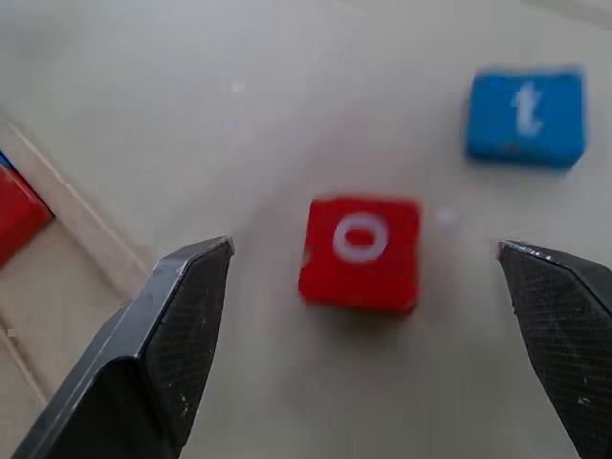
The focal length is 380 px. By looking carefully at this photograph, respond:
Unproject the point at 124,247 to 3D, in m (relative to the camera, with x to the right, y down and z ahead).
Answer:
(-0.062, 0.006, 0.130)

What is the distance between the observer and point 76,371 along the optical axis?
56 millimetres

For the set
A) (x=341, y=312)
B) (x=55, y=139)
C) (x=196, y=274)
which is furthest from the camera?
(x=55, y=139)

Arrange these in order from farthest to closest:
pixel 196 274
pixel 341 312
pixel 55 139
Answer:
pixel 55 139 → pixel 341 312 → pixel 196 274

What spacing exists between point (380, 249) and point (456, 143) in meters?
0.051

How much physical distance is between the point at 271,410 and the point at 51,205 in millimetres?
117

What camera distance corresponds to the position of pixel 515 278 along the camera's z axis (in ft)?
0.306

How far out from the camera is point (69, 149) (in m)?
0.154

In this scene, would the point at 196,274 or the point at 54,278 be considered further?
the point at 54,278

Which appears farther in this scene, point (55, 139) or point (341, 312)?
point (55, 139)

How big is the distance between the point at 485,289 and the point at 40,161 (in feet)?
0.567

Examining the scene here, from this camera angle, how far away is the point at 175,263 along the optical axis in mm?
77

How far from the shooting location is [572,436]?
7.1 centimetres

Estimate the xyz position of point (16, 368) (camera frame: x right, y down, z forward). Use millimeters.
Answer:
(-92, 45, 119)

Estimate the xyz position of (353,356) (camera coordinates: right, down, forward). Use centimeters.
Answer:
(1.4, 3.4, 10.1)

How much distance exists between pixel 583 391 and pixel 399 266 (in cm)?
4.4

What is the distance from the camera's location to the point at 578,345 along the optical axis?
6.8 centimetres

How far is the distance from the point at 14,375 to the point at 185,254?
0.086m

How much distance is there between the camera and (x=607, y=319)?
62 millimetres

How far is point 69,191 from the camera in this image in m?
0.145

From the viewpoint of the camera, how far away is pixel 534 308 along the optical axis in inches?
3.31

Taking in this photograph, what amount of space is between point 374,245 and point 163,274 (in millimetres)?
53

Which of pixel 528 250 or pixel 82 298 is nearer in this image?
pixel 528 250
